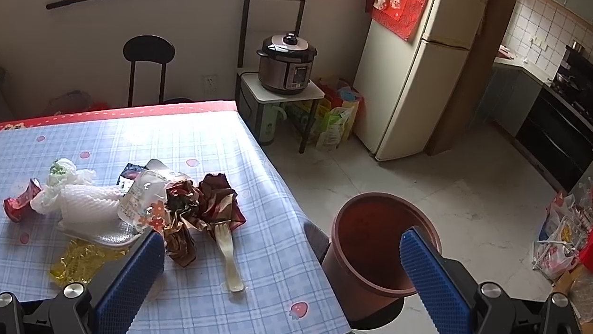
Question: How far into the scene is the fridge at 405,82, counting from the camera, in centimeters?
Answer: approx. 149.7cm

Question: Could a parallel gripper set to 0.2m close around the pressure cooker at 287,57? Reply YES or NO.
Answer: NO

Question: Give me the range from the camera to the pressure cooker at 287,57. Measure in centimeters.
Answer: approx. 132.9cm

